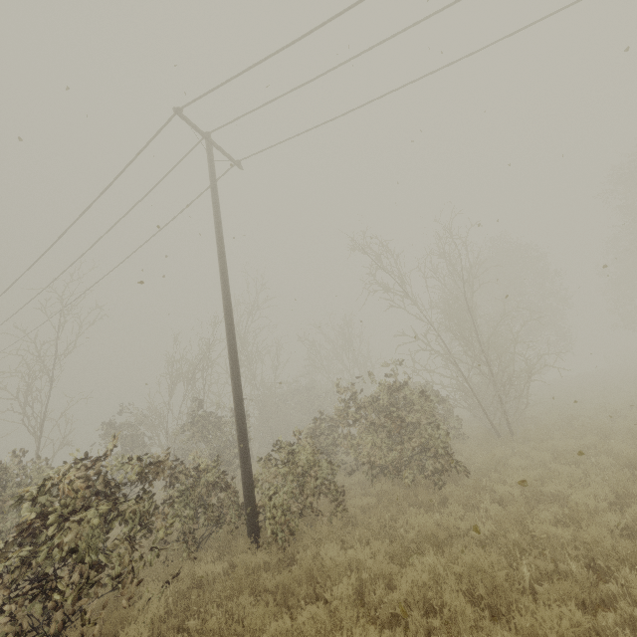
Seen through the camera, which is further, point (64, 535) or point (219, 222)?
point (219, 222)

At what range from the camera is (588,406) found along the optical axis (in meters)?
15.8

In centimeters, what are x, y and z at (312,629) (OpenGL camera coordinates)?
(-8, -370, -379)

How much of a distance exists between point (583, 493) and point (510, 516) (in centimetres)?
147

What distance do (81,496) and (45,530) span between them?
642mm

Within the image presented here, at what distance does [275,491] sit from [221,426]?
10.1 m

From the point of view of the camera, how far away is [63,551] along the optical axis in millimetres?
4648

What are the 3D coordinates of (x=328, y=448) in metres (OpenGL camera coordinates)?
(0.39, -4.90, -12.02)

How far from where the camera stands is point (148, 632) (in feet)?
15.8

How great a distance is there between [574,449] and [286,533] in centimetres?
867

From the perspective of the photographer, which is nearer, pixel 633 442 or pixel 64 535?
pixel 64 535

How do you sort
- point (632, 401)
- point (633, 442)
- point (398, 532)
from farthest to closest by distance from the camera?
point (632, 401) → point (633, 442) → point (398, 532)

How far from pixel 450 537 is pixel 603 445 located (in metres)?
5.62

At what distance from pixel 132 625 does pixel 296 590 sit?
2512 millimetres

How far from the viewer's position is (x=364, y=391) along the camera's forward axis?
85.1 feet

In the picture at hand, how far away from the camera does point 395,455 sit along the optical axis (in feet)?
30.4

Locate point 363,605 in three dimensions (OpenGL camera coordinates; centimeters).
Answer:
(72, -457, -507)

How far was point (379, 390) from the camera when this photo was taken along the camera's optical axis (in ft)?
33.4

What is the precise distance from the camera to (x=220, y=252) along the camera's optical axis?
937 centimetres

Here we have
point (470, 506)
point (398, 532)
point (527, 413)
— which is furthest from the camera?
point (527, 413)

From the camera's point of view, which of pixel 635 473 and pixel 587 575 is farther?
pixel 635 473

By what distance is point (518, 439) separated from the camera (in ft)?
40.0

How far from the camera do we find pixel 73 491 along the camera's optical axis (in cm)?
523
